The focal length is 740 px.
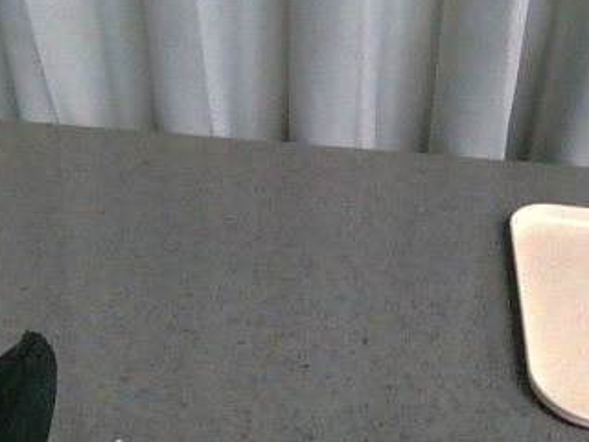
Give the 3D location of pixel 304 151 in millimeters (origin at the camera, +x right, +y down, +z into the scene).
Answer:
(10, -68, 724)

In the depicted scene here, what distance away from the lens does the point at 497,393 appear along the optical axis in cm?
43.5

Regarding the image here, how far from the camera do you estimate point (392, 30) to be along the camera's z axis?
0.67 m

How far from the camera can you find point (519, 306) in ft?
1.66

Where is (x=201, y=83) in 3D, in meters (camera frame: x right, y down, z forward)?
(-0.088, -0.130, 0.693)

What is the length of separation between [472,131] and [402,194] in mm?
104

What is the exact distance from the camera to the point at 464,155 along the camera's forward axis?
2.333 feet

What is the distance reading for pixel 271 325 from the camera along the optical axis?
1.589 feet

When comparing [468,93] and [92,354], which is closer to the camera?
[92,354]

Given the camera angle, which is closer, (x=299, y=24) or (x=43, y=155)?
(x=299, y=24)

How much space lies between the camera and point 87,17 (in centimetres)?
69.3

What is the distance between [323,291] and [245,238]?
0.09m

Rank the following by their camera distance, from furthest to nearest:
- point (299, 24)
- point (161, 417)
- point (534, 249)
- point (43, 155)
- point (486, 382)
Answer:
point (43, 155), point (299, 24), point (534, 249), point (486, 382), point (161, 417)

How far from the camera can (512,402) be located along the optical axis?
1.409ft

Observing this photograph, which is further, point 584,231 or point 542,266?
point 584,231

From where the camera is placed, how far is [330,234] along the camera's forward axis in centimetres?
58.4

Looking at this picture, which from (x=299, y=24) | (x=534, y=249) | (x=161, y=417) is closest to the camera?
(x=161, y=417)

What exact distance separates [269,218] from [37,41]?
11.00 inches

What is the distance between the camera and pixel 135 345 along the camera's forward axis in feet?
1.53

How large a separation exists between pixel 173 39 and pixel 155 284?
261 mm

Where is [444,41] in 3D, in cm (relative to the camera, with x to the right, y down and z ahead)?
(13.4, -16.1, 65.7)

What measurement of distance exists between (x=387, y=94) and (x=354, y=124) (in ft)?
0.14

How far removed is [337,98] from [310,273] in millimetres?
213
